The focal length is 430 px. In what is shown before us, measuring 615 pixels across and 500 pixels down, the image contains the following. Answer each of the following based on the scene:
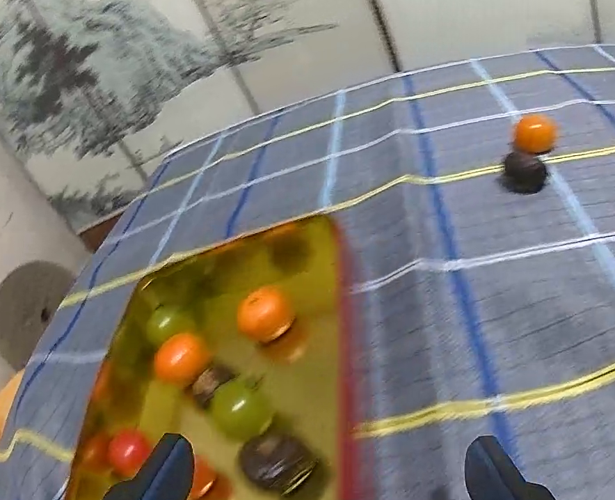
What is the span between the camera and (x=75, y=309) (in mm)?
462

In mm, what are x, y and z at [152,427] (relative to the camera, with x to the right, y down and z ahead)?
(-114, 124, 273)

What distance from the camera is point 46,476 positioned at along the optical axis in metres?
0.25

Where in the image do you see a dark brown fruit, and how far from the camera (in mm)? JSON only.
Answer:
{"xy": [525, 171], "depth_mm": 294}

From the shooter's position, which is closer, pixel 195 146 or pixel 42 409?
pixel 42 409

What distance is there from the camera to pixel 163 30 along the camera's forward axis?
43.59 inches

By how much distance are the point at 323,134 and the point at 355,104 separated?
8.6 cm

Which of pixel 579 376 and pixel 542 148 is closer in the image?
pixel 579 376

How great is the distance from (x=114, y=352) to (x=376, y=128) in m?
0.37

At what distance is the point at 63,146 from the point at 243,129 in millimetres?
1104

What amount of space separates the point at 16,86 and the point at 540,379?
1.71 m

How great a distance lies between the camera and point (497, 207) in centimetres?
30.5

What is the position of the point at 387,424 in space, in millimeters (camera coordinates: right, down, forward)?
(43, 91, 209)

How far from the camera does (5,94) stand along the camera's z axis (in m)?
1.23

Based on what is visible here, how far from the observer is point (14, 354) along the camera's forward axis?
1.28 m

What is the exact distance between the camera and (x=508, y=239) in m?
0.28

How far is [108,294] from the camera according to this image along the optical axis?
1.474ft

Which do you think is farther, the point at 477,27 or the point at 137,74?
the point at 137,74
